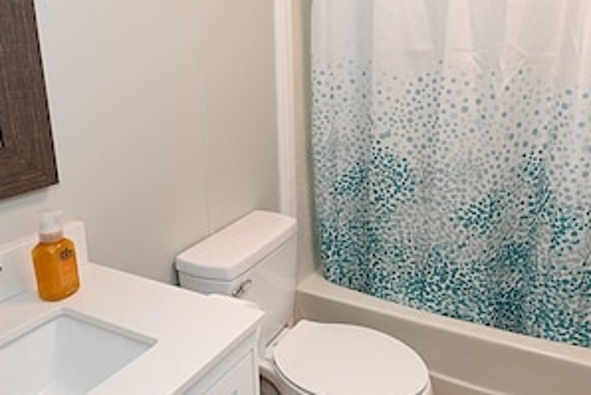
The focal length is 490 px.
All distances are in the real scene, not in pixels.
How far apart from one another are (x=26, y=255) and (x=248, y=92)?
2.80ft

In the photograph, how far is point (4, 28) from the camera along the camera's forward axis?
0.96 m

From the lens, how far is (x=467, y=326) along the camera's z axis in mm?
1784

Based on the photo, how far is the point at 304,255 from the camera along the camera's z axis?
2.08 meters

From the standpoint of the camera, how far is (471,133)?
1636 mm

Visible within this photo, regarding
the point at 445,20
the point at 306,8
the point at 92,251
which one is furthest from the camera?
the point at 306,8

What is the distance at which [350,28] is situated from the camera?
174 cm

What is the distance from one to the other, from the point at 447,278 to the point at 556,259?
39cm

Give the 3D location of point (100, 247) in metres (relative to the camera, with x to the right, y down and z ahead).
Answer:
(-0.48, 0.11, 1.25)

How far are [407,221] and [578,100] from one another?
713 mm

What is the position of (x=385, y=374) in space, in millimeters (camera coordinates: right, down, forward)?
(262, 492, 1427)

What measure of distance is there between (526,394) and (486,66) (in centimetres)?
112

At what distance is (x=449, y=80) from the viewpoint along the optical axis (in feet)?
5.26

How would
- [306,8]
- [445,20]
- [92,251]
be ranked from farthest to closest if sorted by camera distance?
[306,8], [445,20], [92,251]

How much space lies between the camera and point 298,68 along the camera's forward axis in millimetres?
1870

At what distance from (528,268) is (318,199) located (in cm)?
83

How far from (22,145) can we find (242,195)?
0.79 metres

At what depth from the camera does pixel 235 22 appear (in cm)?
154

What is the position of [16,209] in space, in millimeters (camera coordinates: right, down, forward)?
(-577, 19, 1065)

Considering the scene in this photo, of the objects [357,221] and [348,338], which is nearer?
[348,338]

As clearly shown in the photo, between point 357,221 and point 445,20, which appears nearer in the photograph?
point 445,20

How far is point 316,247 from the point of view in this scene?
215 cm
